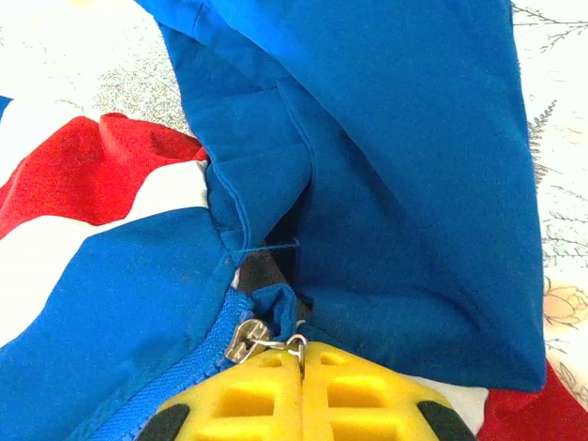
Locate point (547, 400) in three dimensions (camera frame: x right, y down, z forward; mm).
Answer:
(87, 62, 123)

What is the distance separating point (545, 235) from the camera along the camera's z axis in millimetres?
163

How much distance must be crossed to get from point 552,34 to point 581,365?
0.16m

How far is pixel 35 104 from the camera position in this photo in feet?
0.94

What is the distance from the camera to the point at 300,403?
0.207 feet

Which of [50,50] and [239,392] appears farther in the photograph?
[50,50]

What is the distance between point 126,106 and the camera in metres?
0.26

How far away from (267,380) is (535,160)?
6.55 inches

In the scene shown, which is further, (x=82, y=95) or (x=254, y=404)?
(x=82, y=95)

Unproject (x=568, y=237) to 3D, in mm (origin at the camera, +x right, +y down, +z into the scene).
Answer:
(123, 8, 160)

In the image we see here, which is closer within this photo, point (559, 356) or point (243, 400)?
point (243, 400)

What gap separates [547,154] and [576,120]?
0.80 inches

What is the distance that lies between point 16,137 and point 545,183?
35.5 centimetres

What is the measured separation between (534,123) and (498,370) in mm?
121

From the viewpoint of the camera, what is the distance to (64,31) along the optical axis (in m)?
0.29

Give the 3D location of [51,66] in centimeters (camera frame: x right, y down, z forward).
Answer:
(-19.3, -12.3, 29.0)

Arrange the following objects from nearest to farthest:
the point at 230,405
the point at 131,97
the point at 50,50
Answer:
the point at 230,405, the point at 131,97, the point at 50,50

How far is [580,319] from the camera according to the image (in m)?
0.15

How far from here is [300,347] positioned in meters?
0.09

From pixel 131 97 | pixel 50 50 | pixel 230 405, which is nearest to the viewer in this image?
pixel 230 405

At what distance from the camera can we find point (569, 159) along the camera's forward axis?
0.543ft

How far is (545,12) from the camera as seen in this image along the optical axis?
0.18 meters

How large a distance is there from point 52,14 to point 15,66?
52 millimetres
